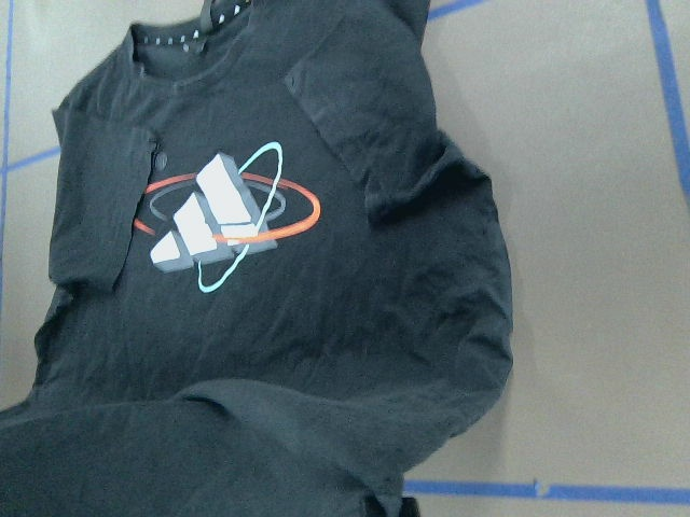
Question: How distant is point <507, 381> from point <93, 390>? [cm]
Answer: approximately 45.7 cm

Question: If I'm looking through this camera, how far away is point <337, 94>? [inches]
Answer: approximately 18.8 in

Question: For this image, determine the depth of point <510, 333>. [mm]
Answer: approximately 380 mm

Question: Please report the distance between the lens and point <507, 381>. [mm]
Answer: approximately 382 mm

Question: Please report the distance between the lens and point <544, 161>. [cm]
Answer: approximately 38.9 cm

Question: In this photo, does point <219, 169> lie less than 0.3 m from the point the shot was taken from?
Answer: no

